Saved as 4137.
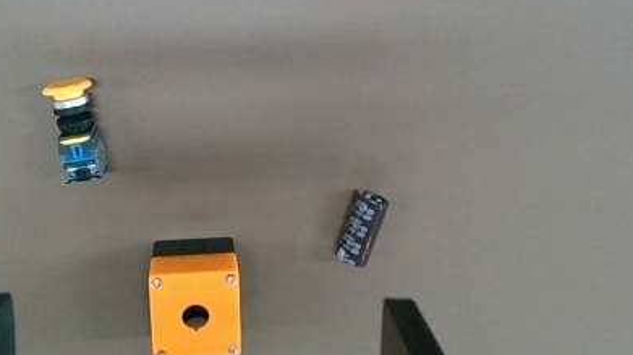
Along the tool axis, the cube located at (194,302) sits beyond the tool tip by 0.323 m.
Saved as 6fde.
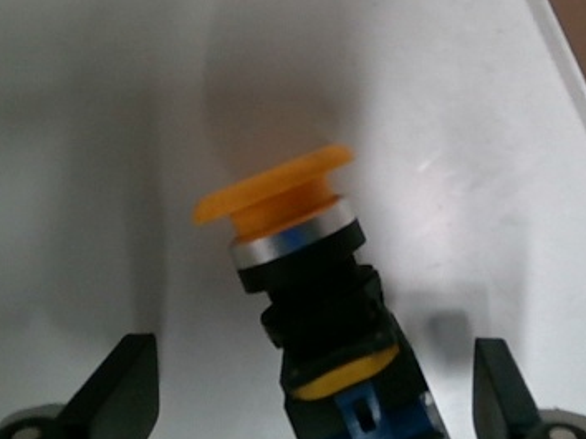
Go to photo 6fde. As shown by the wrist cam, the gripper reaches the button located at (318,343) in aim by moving up.
